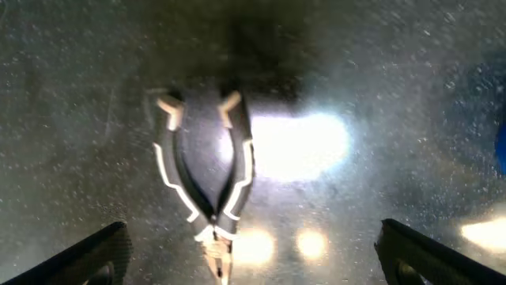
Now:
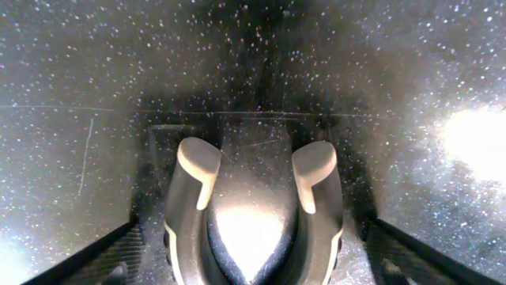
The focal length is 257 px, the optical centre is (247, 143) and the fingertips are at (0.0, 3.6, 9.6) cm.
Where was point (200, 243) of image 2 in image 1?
[174, 151]
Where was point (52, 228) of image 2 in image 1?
[91, 159]
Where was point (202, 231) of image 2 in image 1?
[175, 144]
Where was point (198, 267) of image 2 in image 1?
[173, 165]
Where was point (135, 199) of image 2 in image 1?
[138, 137]
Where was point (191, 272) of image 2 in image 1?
[170, 170]
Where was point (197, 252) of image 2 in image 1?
[172, 156]
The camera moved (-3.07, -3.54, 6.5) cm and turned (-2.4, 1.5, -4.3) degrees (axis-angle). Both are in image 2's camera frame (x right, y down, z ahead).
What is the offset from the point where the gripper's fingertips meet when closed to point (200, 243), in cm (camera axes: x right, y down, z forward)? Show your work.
In image 1: (174, 151)
Lens distortion: small
Without the rotation = (174, 151) rotated by (2.4, -1.5, 4.3) degrees = (167, 134)
Shift in y = 134 − 243 = -109 px
Pixels from centre = 134 − 143 = -9 px
Depth = (focal length × move down − pixels from centre × move ahead) / shift = (257 × (-3.54) − (-9) × 6.5) / (-109) = (-909.78 − (-58.5)) / (-109) = -851.28 / (-109) = 7.8 cm
Right of the camera = (x − centre x) × depth / focal length = (200 − 247) × 7.8 / 257 = -1.4 cm
Down from the camera = (y − centre y) × depth / focal length = (243 − 143) × 7.8 / 257 = 3.0 cm
From the fingertips = (right, down, depth) − fingertips = (-1.4, 3.0, 7.8) − (0.0, 3.6, 9.6) = (-1.4, -0.6, -1.8) cm
Would closing now pinch that exact spot? maybe
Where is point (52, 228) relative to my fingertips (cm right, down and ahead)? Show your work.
In image 1: (91, 159)
Lens distortion: small
Without the rotation = (91, 159) rotated by (2.4, -1.5, 4.3) degrees = (81, 136)
Shift in y = 136 − 228 = -92 px
Pixels from centre = 136 − 143 = -7 px
Depth = (focal length × move down − pixels from centre × move ahead) / shift = (257 × (-3.54) − (-7) × 6.5) / (-92) = (-909.78 − (-45.5)) / (-92) = -864.28 / (-92) = 9.4 cm
Right of the camera = (x − centre x) × depth / focal length = (52 − 247) × 9.4 / 257 = -7.1 cm
Down from the camera = (y − centre y) × depth / focal length = (228 − 143) × 9.4 / 257 = 3.1 cm
From the fingertips = (right, down, depth) − fingertips = (-7.1, 3.1, 9.4) − (0.0, 3.6, 9.6) = (-7.1, -0.5, -0.2) cm
Would closing now pinch that exact spot? no
